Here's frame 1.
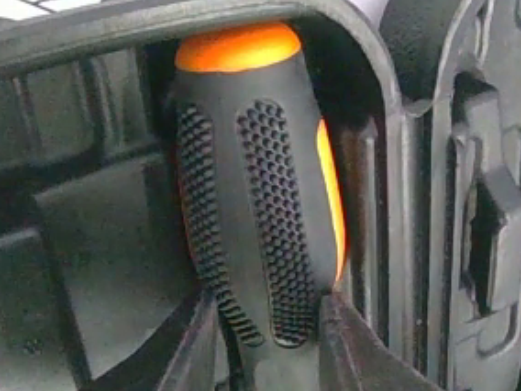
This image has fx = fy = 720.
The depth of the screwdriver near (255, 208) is 5.1 inches.
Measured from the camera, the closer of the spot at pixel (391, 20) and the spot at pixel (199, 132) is the spot at pixel (199, 132).
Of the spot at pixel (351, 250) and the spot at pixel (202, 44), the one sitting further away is the spot at pixel (351, 250).
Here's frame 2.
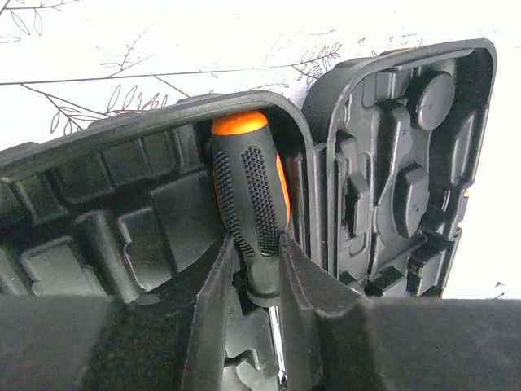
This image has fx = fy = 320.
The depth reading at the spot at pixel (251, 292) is 6.2 inches.
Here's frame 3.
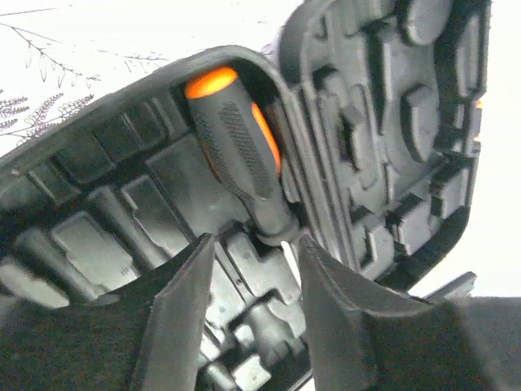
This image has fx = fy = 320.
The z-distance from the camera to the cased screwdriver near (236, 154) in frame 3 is 5.7 inches.
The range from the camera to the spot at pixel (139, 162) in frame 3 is 4.9 inches.
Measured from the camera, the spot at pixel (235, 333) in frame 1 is 5.7 inches away.
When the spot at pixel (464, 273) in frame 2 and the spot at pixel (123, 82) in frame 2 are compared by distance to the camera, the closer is the spot at pixel (123, 82) in frame 2.
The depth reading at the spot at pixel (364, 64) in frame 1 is 5.2 inches.
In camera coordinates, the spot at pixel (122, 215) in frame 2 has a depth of 4.4 inches.
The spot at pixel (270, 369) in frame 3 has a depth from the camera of 9.6 inches.
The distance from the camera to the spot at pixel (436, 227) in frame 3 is 11.4 inches.
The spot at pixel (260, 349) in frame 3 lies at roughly 8.8 inches from the camera.
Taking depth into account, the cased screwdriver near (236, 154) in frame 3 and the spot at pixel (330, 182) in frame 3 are 2.3 inches apart.
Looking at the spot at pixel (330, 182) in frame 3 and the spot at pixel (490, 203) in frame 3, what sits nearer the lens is the spot at pixel (330, 182) in frame 3.
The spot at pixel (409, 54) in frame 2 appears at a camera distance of 6.0 inches.
